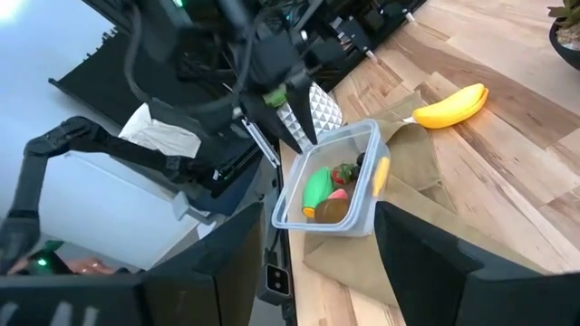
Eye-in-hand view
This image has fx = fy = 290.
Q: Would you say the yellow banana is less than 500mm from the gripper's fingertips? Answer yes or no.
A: Yes
